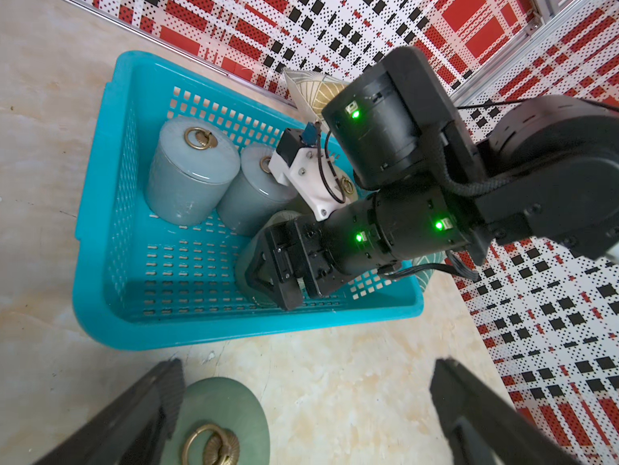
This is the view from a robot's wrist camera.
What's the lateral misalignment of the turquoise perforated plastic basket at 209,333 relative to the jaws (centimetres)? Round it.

6 cm to the left.

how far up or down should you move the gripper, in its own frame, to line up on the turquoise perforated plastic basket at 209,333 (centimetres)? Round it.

5 cm down.

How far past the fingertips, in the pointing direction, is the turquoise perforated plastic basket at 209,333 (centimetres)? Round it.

~6 cm.

